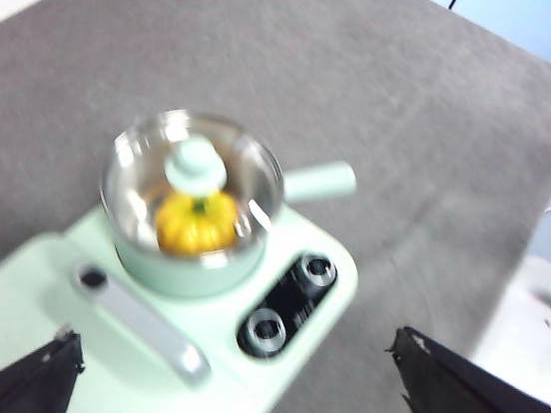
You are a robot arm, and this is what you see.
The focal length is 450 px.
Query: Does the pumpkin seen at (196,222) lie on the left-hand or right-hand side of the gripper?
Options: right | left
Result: left
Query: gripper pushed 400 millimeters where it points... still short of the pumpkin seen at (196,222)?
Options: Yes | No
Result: No
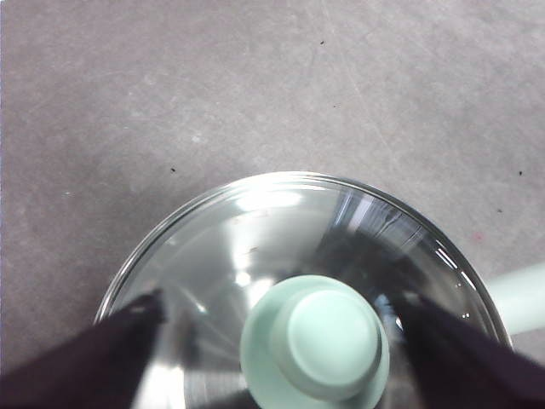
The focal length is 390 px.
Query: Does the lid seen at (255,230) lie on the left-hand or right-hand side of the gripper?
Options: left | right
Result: left
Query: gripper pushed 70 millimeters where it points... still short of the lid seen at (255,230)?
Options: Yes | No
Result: No
